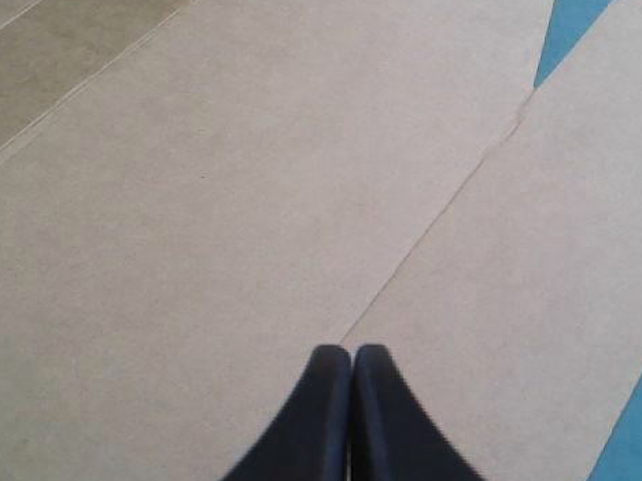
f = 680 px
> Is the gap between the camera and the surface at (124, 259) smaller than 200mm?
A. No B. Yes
A
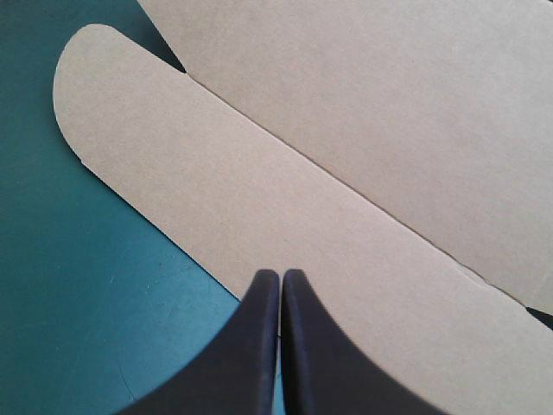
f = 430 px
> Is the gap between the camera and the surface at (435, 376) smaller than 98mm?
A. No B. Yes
A
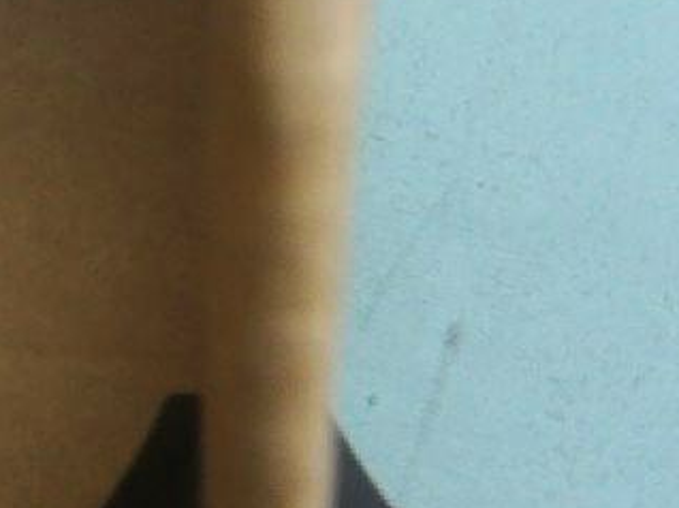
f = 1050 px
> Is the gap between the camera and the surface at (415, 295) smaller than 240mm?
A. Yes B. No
B
